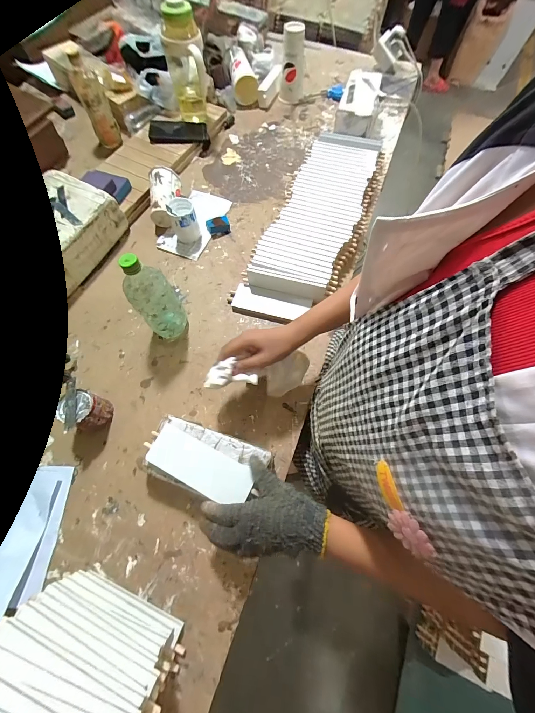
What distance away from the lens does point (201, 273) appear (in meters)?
0.696

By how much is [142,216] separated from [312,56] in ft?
4.251

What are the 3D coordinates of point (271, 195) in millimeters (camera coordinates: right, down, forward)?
(12, -481, 817)

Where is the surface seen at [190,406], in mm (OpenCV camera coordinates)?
(-156, 102, 558)

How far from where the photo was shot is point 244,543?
0.360 meters

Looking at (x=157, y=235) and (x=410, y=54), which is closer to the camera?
(x=157, y=235)

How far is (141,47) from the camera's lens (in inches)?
35.06

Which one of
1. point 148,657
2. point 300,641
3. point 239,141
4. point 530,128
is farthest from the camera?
point 300,641

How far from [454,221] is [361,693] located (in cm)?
157.3

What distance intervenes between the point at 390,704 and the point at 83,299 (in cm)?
168.0

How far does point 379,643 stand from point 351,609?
138 mm

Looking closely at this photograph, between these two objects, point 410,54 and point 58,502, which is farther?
point 410,54

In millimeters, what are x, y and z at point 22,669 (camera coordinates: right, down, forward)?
(-241, 308, 269)

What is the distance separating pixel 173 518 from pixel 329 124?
4.219ft

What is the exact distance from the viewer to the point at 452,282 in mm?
206

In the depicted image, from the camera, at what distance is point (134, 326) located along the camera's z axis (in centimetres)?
63.4

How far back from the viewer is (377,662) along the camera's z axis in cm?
103.1

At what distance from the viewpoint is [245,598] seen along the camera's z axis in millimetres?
431

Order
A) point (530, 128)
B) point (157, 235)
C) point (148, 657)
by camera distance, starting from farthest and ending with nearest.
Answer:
point (157, 235) → point (148, 657) → point (530, 128)

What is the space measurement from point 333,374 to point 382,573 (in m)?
0.241

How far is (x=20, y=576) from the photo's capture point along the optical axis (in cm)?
43.5

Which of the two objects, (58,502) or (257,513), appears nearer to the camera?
(257,513)

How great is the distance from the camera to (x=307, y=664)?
102.8 centimetres
